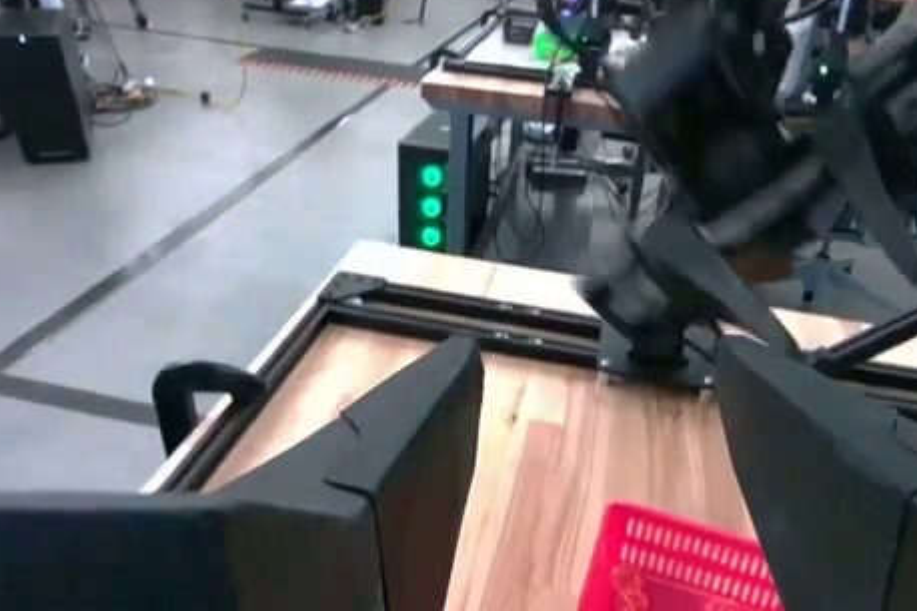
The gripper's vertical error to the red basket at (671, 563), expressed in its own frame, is 0.324 m down.
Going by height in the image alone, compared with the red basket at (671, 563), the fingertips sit higher.
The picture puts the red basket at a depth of 0.480 m.
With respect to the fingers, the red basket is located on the right.
